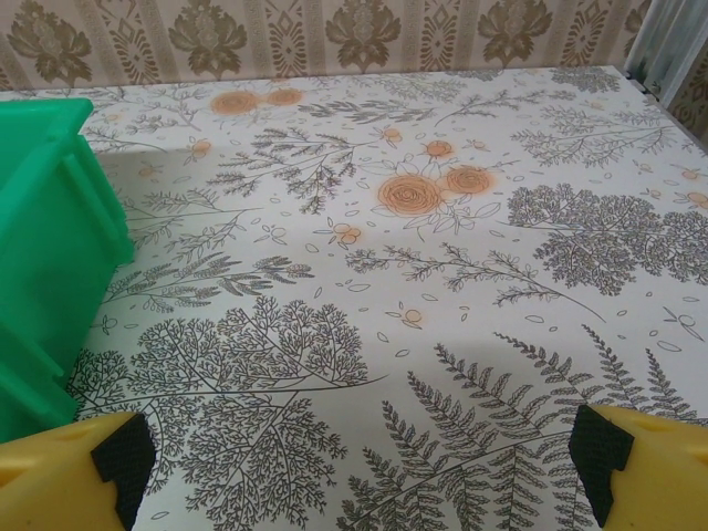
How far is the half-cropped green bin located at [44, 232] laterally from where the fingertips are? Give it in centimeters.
left by 12 centimeters
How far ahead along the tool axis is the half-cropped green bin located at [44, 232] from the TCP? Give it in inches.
4 inches
